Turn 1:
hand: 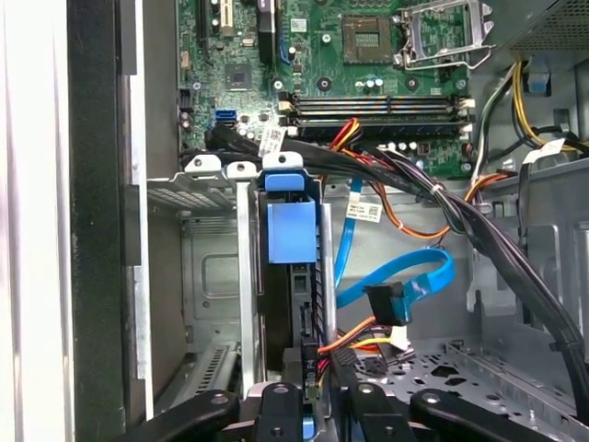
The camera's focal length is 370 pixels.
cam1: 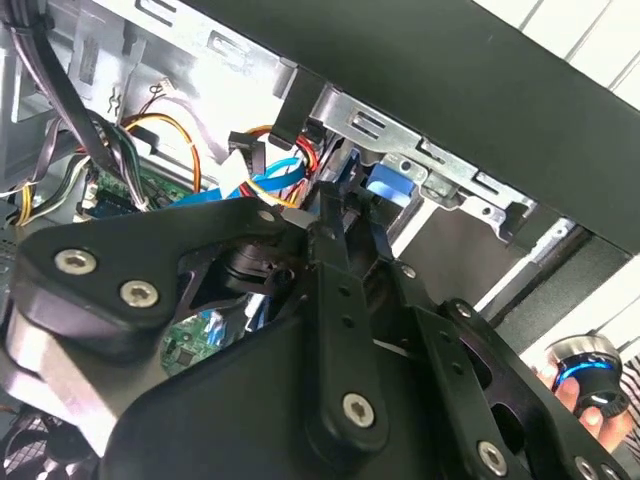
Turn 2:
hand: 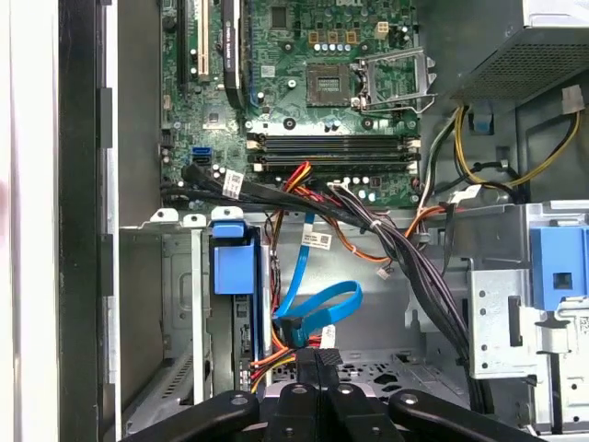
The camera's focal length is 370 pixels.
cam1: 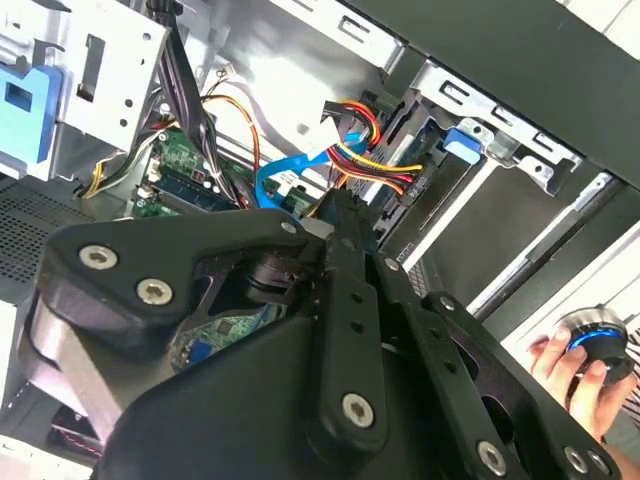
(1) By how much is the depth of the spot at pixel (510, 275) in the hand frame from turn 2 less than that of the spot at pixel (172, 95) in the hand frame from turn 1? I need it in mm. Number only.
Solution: 68
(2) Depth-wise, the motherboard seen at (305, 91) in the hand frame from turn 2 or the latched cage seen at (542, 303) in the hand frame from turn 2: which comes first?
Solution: latched cage
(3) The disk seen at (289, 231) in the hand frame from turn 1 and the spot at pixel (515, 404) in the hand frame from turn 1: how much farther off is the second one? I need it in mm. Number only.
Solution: 53
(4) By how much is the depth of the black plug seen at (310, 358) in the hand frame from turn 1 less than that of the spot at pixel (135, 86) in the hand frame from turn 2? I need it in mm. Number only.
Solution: 109
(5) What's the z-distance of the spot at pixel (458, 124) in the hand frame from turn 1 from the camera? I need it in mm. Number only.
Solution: 279
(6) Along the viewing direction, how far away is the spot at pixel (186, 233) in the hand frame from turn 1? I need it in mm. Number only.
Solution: 306
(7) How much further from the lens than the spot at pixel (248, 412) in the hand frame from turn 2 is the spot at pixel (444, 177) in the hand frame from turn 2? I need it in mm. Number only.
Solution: 259
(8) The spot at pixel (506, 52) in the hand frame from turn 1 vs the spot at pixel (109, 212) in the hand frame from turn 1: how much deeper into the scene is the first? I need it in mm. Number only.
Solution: 149
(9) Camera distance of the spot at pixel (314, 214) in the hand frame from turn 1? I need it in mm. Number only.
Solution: 160
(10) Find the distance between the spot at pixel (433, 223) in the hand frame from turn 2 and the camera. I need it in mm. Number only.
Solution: 320
